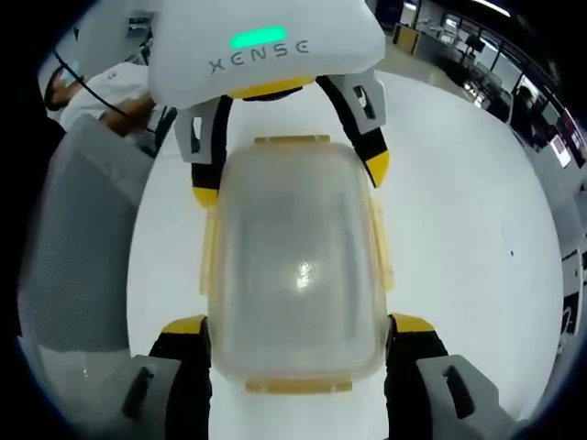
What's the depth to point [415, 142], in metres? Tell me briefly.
Looks like 0.244 m.
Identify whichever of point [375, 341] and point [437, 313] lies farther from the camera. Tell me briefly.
Point [437, 313] is the more distant one.
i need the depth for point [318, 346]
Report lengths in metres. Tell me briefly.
About 0.103 m.
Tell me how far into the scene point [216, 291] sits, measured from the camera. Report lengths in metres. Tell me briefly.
Its depth is about 0.116 m.
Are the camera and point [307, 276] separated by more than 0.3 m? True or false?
false
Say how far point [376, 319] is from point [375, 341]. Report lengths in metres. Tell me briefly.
Looks like 0.015 m.
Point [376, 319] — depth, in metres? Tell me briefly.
It's roughly 0.107 m from the lens.
